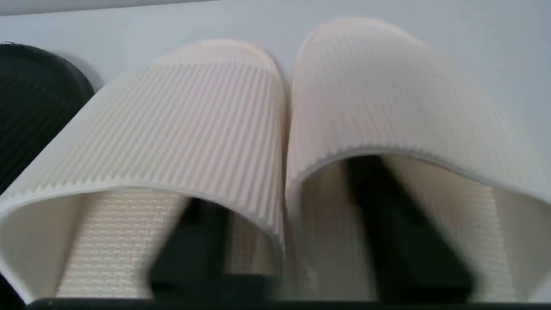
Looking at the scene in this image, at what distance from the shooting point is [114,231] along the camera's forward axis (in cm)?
12.5

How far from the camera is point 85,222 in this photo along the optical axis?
4.89 inches

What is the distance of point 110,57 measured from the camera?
0.655 feet

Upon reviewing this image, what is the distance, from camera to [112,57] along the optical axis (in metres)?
0.200
